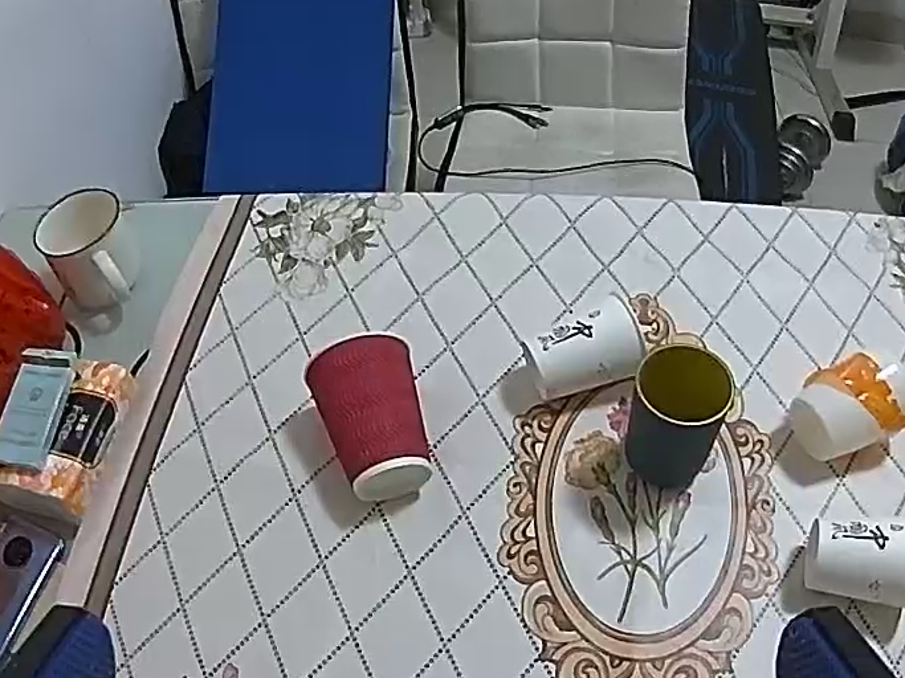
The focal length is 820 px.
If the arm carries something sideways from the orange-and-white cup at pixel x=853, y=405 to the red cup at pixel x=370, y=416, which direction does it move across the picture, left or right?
Left.
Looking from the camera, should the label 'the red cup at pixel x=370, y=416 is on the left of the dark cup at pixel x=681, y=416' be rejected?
No.
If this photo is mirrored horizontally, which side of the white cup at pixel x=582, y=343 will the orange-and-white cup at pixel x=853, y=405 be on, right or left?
Left.
